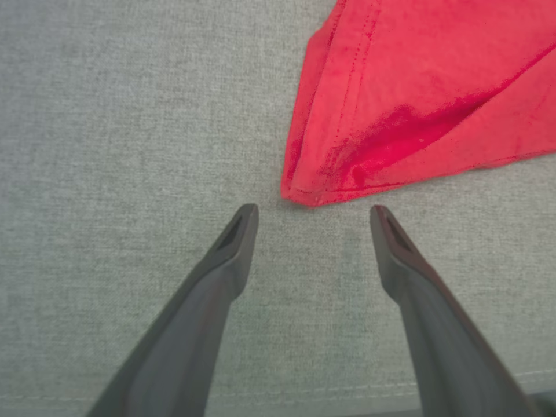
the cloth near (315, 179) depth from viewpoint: 11.5 cm
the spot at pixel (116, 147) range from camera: 12.3 cm
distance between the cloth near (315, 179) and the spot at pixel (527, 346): 13.6 cm
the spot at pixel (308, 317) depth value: 12.2 cm
